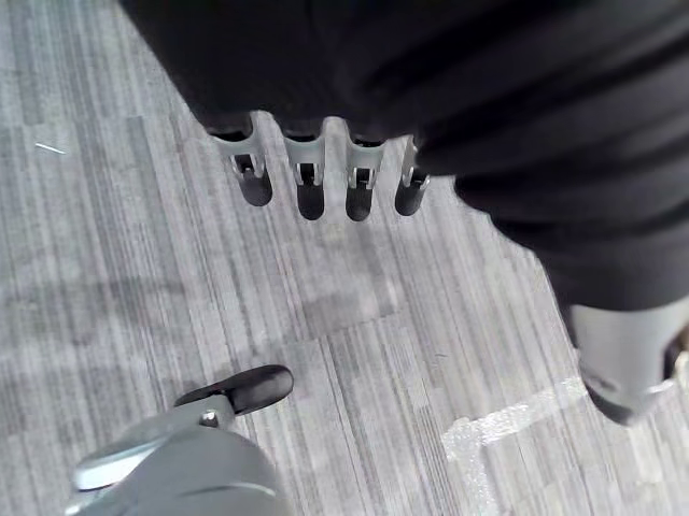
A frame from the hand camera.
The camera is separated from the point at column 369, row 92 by 8.6 centimeters.
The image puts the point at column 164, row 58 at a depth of 9.7 centimeters.
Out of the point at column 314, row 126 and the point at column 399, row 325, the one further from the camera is the point at column 399, row 325.
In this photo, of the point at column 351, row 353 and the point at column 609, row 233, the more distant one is the point at column 351, row 353.
